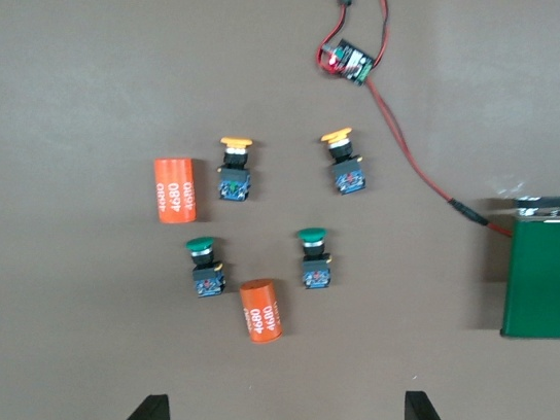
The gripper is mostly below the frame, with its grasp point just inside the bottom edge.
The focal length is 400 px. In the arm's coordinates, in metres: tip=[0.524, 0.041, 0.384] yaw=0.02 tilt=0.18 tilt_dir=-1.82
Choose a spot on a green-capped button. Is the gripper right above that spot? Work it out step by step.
Green-capped button: pixel (310, 234)
Where the gripper would land: (321, 220)
Gap right in the picture ≈ -0.013 m
Gap up in the picture ≈ -0.013 m
Picture right, in the arm's axes = (cos(yaw), sin(yaw)) = (cos(0.02), sin(0.02)) = (1.000, 0.020)
Picture up, in the arm's axes = (-sin(yaw), cos(yaw)) = (-0.020, 1.000)
Move = gap right * picture right + gap up * picture up = -0.013 * (1.000, 0.020) + (-0.013) * (-0.020, 1.000) = (-0.013, -0.013) m
Goal = tip + move = (0.524, 0.041) + (-0.013, -0.013) = (0.511, 0.028) m
Distance to move = sqrt((-0.013)^2 + (-0.013)^2) = 0.018 m
Lined up (within 0.02 m)? 0.018 < 0.02, so yes
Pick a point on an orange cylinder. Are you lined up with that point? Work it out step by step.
Orange cylinder: pixel (175, 193)
Where the gripper would land: (321, 220)
Gap right in the picture ≈ -0.182 m
Gap up in the picture ≈ 0.046 m
Picture right, in the arm's axes = (cos(yaw), sin(yaw)) = (cos(0.02), sin(0.02)) = (1.000, 0.020)
Picture up, in the arm's axes = (-sin(yaw), cos(yaw)) = (-0.020, 1.000)
Move = gap right * picture right + gap up * picture up = -0.182 * (1.000, 0.020) + 0.046 * (-0.020, 1.000) = (-0.183, 0.042) m
Goal = tip + move = (0.524, 0.041) + (-0.183, 0.042) = (0.341, 0.083) m
Distance to move = sqrt((-0.183)^2 + 0.042^2) = 0.188 m
Lined up (within 0.02 m)? 0.188 >= 0.02, so no
